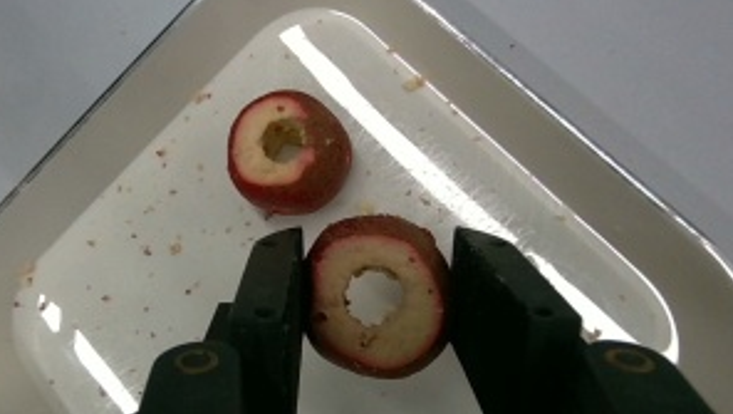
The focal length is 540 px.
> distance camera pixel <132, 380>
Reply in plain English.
The depth is 13.6 cm.
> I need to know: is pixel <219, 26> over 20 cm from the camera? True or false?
False.
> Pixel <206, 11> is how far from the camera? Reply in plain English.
About 13.7 cm from the camera.
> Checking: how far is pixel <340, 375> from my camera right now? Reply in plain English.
Estimated at 12.7 cm.
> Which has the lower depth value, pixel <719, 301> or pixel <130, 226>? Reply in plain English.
Closer: pixel <719, 301>
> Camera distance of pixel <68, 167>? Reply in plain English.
Its depth is about 13.9 cm.
